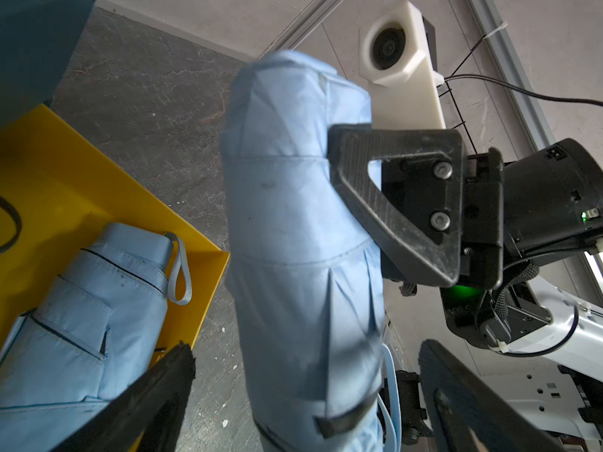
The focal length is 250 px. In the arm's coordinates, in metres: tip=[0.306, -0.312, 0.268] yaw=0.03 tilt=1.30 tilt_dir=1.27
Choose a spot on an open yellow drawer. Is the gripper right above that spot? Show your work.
Open yellow drawer: pixel (43, 176)
Where the gripper would land: (90, 404)
Error right in the picture ≈ -0.111 m
Error up in the picture ≈ 0.122 m
Picture right, in the arm's axes = (cos(yaw), sin(yaw)) = (cos(0.03), sin(0.03)) = (1.000, 0.030)
Picture up, in the arm's axes = (-sin(yaw), cos(yaw)) = (-0.030, 1.000)
Move = error right × picture right + error up × picture up = -0.111 × (1.000, 0.030) + 0.122 × (-0.030, 1.000) = (-0.115, 0.119) m
Goal = tip + move = (0.306, -0.312) + (-0.115, 0.119) = (0.191, -0.193) m
Length of the move = √((-0.115)² + 0.119²) = 0.165 m
Lined up (within 0.02 m)? 0.165 ≥ 0.02, so no
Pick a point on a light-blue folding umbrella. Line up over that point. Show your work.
Light-blue folding umbrella: pixel (299, 234)
Where the gripper would land: (90, 404)
Error right in the picture ≈ -0.037 m (measured in the arm's xy plane; from this camera angle, the point appears right of the landing spot)
Error up in the picture ≈ 0.019 m
Picture right, in the arm's axes = (cos(yaw), sin(yaw)) = (cos(0.03), sin(0.03)) = (1.000, 0.030)
Picture up, in the arm's axes = (-sin(yaw), cos(yaw)) = (-0.030, 1.000)
Move = error right × picture right + error up × picture up = -0.037 × (1.000, 0.030) + 0.019 × (-0.030, 1.000) = (-0.038, 0.018) m
Goal = tip + move = (0.306, -0.312) + (-0.038, 0.018) = (0.268, -0.294) m
Length of the move = √((-0.038)² + 0.018²) = 0.042 m
Lined up to begin with (within 0.02 m)? 0.042 ≥ 0.02, so no
